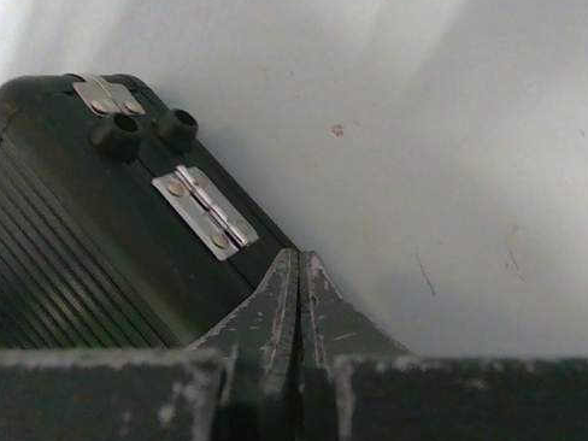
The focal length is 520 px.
### does pixel <550, 153> sit further than 0.3 m away from the lens
Answer yes or no.
no

### does pixel <239, 248> sit further than 0.2 m away from the lens
Answer yes or no.
no

### does pixel <140, 45> sit further than 0.1 m away from the lens
Answer yes or no.
yes

### does pixel <48, 175> sit further than 0.07 m away from the lens
Answer yes or no.
yes

### does pixel <110, 99> sit further than 0.27 m away from the lens
Answer yes or no.
no

